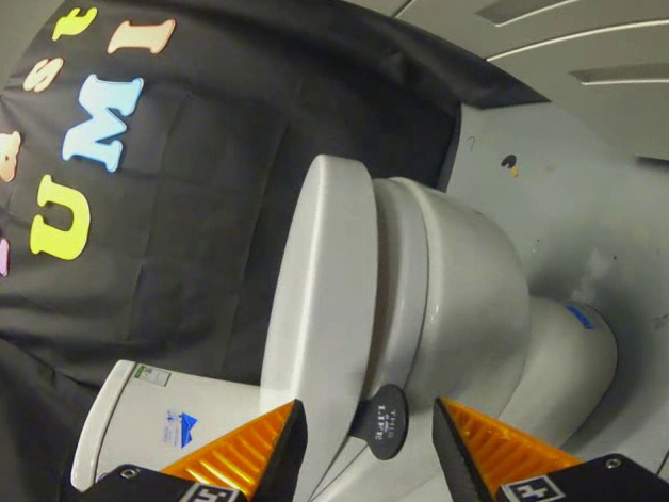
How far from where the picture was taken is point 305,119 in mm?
1069

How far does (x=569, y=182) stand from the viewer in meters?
0.583

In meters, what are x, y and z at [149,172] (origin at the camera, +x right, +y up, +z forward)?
(-0.636, 0.302, 1.017)

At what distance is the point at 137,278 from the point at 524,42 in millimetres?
1244

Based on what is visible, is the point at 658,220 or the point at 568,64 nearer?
the point at 568,64

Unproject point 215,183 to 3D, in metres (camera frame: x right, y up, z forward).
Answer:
(-0.392, 0.248, 1.057)

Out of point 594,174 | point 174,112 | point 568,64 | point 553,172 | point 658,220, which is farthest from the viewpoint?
point 174,112

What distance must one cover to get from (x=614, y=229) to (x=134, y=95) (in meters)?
1.456

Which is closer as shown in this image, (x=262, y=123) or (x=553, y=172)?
(x=553, y=172)

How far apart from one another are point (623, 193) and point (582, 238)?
0.131 meters

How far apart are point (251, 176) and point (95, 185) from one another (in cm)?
60.9

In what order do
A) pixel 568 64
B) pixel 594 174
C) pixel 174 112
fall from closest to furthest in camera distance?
pixel 568 64, pixel 594 174, pixel 174 112

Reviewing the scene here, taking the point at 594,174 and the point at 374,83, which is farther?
the point at 374,83

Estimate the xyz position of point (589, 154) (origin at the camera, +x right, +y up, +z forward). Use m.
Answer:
(0.519, 0.234, 0.536)

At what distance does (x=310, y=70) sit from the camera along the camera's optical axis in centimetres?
103.8

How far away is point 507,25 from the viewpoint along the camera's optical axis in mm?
218

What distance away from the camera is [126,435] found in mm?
364

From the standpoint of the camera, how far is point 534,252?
0.637 metres

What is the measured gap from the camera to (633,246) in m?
0.397

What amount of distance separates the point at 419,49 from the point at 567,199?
2.374ft

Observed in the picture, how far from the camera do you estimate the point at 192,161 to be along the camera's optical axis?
3.390ft

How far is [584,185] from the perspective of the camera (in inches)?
21.22

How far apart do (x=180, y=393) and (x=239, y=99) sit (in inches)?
39.69
